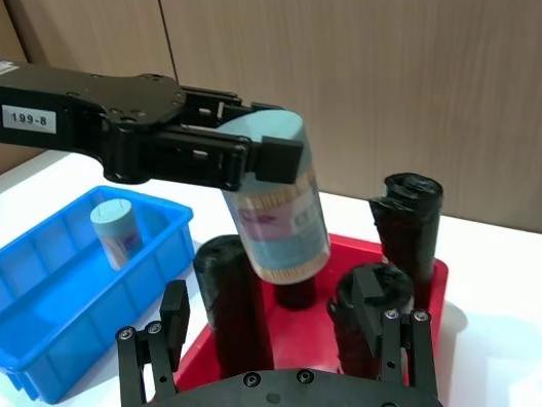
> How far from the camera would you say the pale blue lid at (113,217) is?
47.6 cm from the camera.
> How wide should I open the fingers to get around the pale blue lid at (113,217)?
About 4.7 cm, judging by the image.
